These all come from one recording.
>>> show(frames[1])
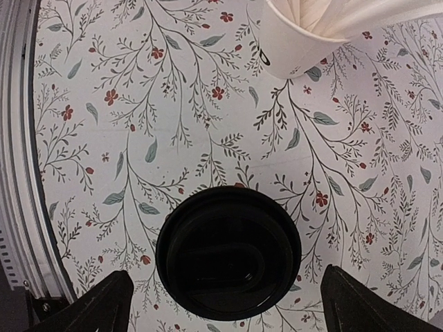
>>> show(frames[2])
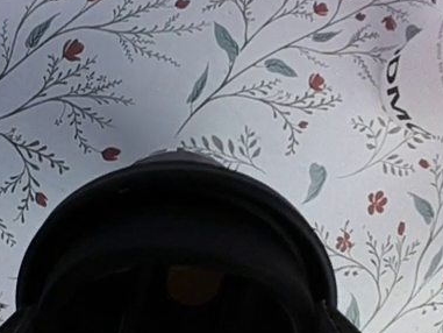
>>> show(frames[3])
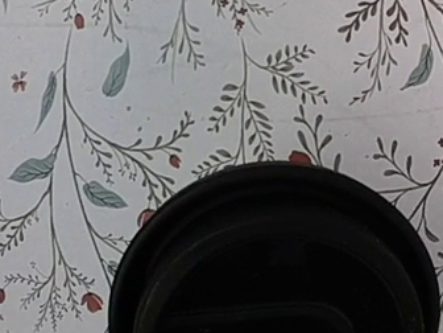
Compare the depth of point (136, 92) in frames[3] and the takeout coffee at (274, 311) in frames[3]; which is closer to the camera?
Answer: takeout coffee at (274, 311) in frames[3]
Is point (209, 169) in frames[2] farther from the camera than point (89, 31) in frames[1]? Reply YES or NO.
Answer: NO
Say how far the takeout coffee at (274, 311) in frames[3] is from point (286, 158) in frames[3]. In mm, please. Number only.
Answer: 124
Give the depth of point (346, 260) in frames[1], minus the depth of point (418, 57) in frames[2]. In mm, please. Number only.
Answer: 41
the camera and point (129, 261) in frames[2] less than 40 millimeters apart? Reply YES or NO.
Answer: NO
